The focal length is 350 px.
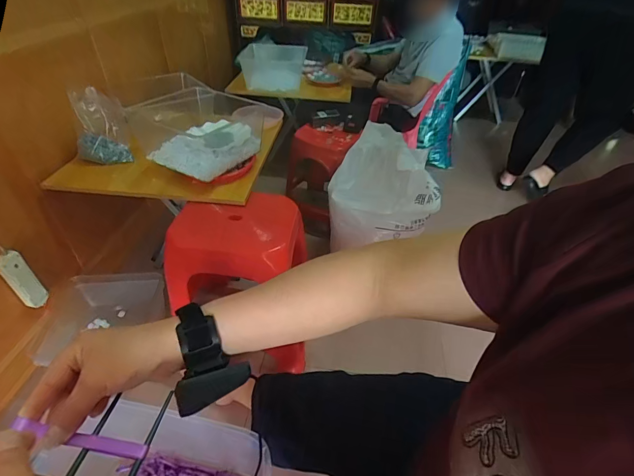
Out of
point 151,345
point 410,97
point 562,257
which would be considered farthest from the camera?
point 410,97

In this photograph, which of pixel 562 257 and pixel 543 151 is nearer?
pixel 562 257

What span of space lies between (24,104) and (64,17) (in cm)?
34.1

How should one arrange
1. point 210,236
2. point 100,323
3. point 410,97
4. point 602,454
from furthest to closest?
point 410,97
point 100,323
point 210,236
point 602,454

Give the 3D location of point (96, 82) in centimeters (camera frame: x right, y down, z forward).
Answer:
(-80.3, -56.5, 126.2)

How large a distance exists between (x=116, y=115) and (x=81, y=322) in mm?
698

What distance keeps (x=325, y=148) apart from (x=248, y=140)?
45.7 centimetres

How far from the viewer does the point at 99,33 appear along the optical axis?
1528 mm

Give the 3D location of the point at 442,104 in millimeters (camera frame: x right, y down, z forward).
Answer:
(708, -753, 1966)

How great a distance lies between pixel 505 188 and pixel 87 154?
208.1 centimetres

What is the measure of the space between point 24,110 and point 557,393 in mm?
1376

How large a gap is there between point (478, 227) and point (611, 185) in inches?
3.61

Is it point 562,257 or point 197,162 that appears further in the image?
point 197,162

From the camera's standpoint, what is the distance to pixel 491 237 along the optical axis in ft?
0.862

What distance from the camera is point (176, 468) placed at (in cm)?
87.3

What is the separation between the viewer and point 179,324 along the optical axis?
327 millimetres

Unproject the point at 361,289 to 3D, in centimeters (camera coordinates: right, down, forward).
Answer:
(4.6, 5.3, 35.3)

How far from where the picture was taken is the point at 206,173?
0.980m

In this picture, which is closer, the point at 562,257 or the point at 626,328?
the point at 626,328

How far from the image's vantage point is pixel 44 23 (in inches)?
43.48

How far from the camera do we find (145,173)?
1.165 m

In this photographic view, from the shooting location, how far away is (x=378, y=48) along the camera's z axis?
2.106 metres

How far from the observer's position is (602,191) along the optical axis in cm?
21.3
